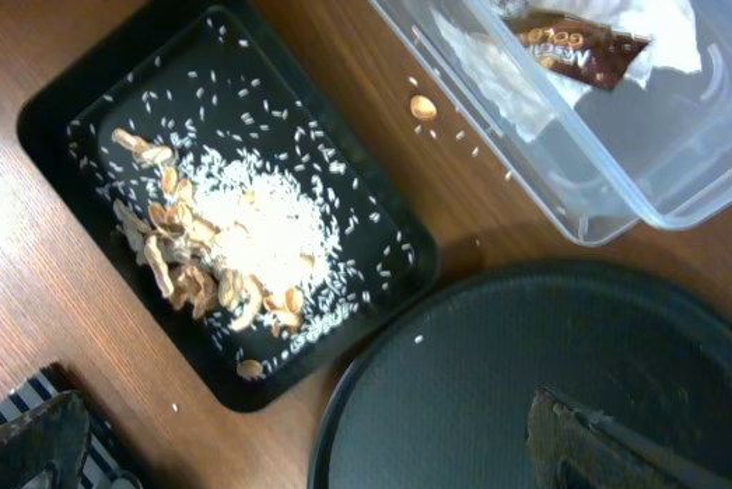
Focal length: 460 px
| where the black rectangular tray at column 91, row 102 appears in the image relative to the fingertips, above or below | above |
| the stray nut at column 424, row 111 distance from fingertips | 299 mm |
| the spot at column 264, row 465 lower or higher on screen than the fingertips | lower |
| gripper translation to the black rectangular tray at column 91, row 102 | left: 169 mm, up: 23 mm, forward: 292 mm |
